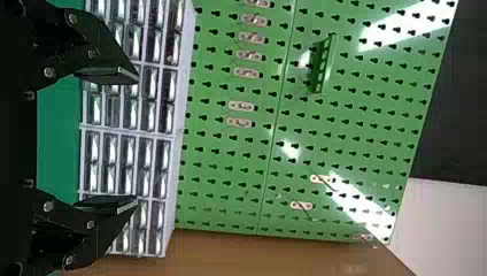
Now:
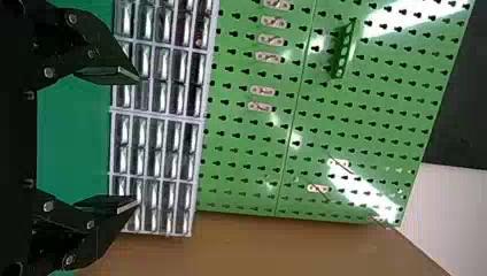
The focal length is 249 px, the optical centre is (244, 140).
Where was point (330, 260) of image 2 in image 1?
out of view
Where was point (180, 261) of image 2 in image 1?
out of view
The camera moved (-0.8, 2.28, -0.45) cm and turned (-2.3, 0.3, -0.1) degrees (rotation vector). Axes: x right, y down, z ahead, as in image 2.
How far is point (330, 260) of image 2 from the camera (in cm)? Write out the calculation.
In image 1: out of view, so can't triangulate
Depth ≈ 73.1 cm
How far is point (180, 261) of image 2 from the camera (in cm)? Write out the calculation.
In image 1: out of view, so can't triangulate
Depth ≈ 64.8 cm
